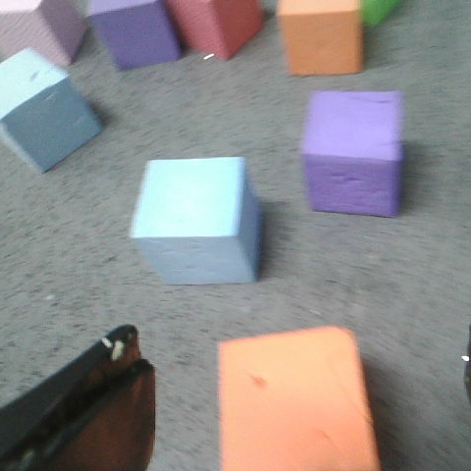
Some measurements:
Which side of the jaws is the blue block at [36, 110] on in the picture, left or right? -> Left.
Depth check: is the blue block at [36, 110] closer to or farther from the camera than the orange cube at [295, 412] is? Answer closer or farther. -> Farther.
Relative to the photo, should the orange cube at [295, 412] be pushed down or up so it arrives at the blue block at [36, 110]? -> Up.
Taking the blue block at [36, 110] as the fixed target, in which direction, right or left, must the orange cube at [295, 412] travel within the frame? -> Left.
